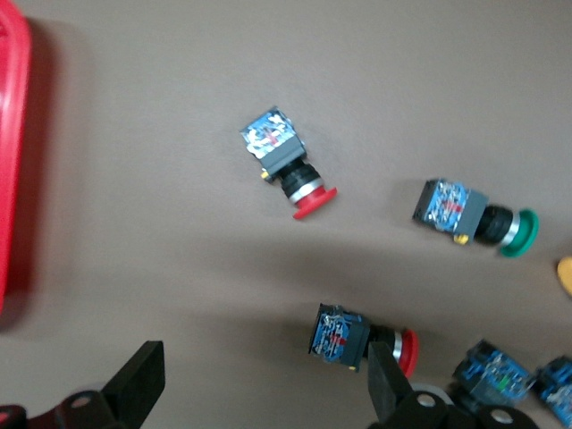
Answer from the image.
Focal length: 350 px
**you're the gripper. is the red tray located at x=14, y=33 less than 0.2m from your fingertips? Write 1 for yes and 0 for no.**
0

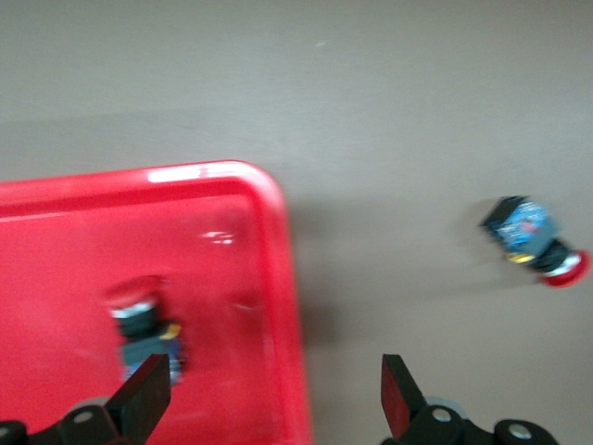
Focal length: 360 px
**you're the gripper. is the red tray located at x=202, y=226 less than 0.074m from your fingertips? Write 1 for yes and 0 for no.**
0

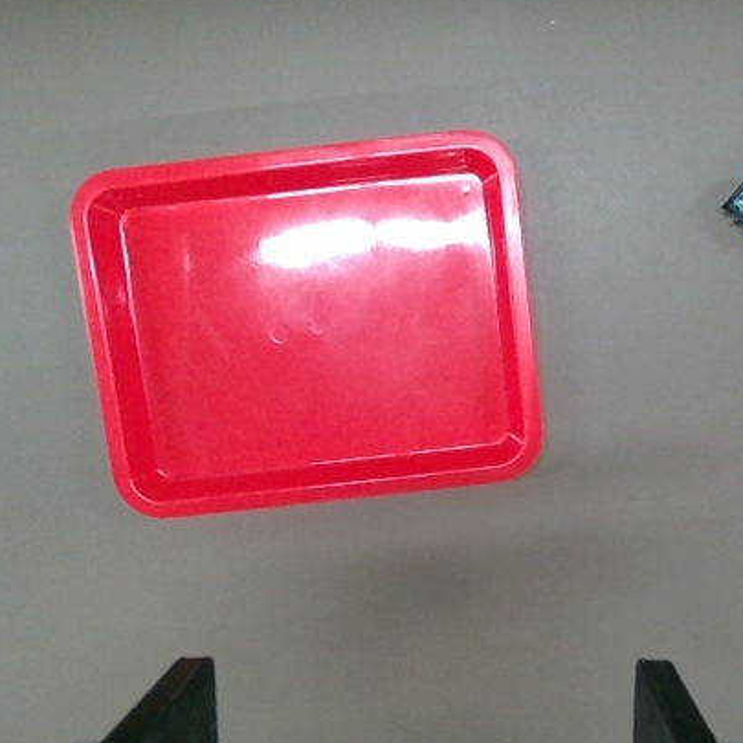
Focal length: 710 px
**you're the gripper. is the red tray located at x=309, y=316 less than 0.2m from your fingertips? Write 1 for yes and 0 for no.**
0

